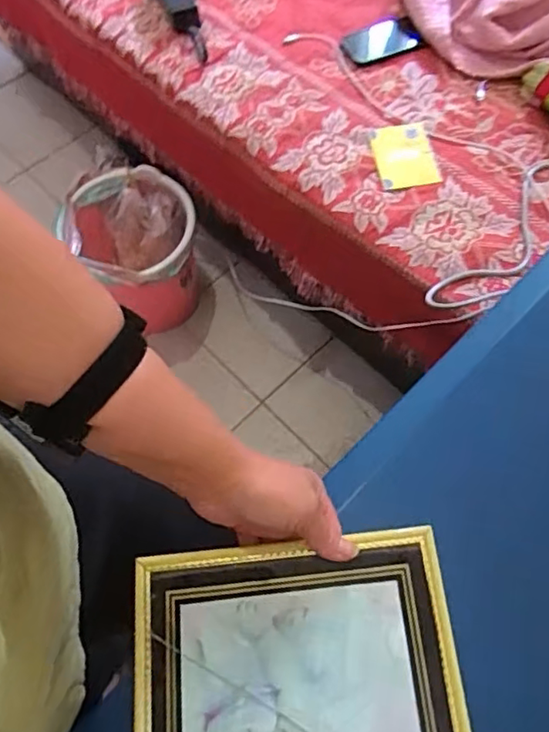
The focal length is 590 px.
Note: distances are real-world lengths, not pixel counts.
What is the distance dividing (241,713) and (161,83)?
3.491 ft

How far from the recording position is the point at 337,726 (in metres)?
0.383

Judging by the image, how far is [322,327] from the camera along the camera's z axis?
1.443 meters

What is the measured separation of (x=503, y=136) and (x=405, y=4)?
1.272 feet

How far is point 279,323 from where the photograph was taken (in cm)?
147.6

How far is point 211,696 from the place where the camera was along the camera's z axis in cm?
39.3

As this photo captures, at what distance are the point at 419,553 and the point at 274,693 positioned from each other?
13.2 centimetres

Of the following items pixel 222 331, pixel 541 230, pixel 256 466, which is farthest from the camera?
pixel 222 331

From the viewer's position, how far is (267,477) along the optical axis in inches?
15.14

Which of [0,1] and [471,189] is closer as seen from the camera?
[471,189]

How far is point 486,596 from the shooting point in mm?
608

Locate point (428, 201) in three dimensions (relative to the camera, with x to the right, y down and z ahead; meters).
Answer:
(0.250, -0.269, 0.932)

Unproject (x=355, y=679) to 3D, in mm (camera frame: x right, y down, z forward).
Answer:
(54, 202, 393)

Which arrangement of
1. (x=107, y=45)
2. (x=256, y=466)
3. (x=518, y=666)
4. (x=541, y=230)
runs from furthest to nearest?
(x=107, y=45) > (x=541, y=230) > (x=518, y=666) > (x=256, y=466)

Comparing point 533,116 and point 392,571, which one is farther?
point 533,116

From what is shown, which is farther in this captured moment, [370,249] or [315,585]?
[370,249]

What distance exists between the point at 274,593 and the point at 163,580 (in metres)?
0.077

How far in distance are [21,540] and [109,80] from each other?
4.198ft

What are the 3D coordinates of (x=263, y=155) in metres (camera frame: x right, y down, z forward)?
(-0.017, -0.368, 1.010)

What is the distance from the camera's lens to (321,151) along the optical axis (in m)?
0.988

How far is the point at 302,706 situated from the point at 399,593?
9.4cm

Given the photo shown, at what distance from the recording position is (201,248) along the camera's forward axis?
1549mm

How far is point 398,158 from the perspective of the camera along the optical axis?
978 mm
